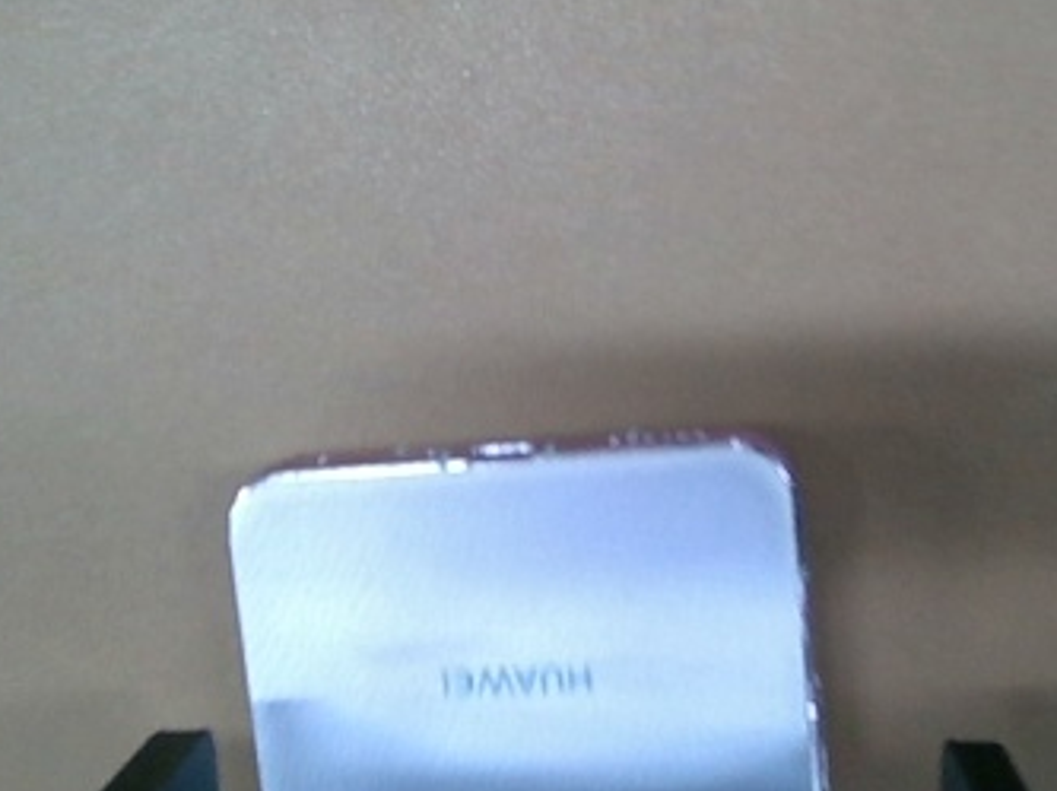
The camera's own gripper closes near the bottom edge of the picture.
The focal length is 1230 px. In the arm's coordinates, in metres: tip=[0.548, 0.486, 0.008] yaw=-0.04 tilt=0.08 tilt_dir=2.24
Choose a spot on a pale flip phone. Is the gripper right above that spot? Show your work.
Pale flip phone: pixel (534, 748)
Spot straight below the gripper: (590, 770)
Error right in the picture ≈ -0.005 m
Error up in the picture ≈ 0.007 m
Picture right, in the arm's axes = (cos(yaw), sin(yaw)) = (cos(-0.04), sin(-0.04)) = (0.999, -0.040)
Picture up, in the arm's axes = (-sin(yaw), cos(yaw)) = (0.040, 0.999)
Move = error right × picture right + error up × picture up = -0.005 × (0.999, -0.040) + 0.007 × (0.040, 0.999) = (-0.005, 0.007) m
Target = tip + move = (0.548, 0.486) + (-0.005, 0.007) = (0.543, 0.493) m
Distance to move = √((-0.005)² + 0.007²) = 0.009 m
Lined up (within 0.02 m)? 0.009 < 0.02, so yes
